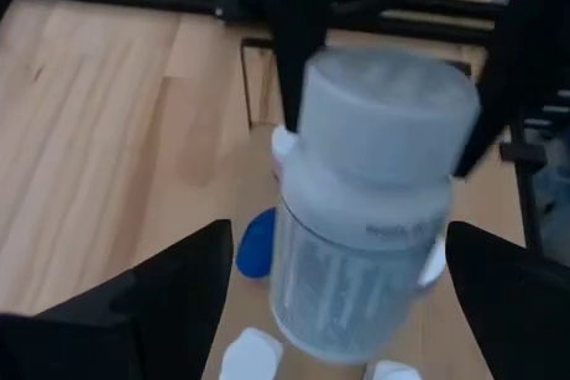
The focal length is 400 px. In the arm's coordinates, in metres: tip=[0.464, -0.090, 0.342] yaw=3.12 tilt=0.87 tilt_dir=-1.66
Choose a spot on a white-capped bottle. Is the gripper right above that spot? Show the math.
White-capped bottle: pixel (362, 199)
Spot straight below the gripper: (346, 243)
Gap right in the image ≈ 0.002 m
Gap up in the image ≈ 0.005 m
Image right, in the arm's axes = (cos(yaw), sin(yaw)) = (cos(3.12), sin(3.12)) = (-1.000, 0.022)
Image up, in the arm's axes = (-sin(yaw), cos(yaw)) = (-0.022, -1.000)
Move = gap right · image right + gap up · image up = 0.002 · (-1.000, 0.022) + 0.005 · (-0.022, -1.000) = (-0.002, -0.005) m
Goal = tip + move = (0.464, -0.090) + (-0.002, -0.005) = (0.462, -0.095) m
Distance to move = √((-0.002)² + (-0.005)²) = 0.005 m
Lined up (within 0.02 m)? 0.005 < 0.02, so yes
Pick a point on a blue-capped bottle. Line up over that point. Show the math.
Blue-capped bottle: pixel (255, 240)
Spot straight below the gripper: (346, 243)
Gap right in the image ≈ -0.041 m
Gap up in the image ≈ 0.075 m
Image right, in the arm's axes = (cos(yaw), sin(yaw)) = (cos(3.12), sin(3.12)) = (-1.000, 0.022)
Image up, in the arm's axes = (-sin(yaw), cos(yaw)) = (-0.022, -1.000)
Move = gap right · image right + gap up · image up = -0.041 · (-1.000, 0.022) + 0.075 · (-0.022, -1.000) = (0.039, -0.076) m
Goal = tip + move = (0.464, -0.090) + (0.039, -0.076) = (0.503, -0.166) m
Distance to move = √(0.039² + (-0.076)²) = 0.085 m
Lined up already (within 0.02 m)? 0.085 ≥ 0.02, so no
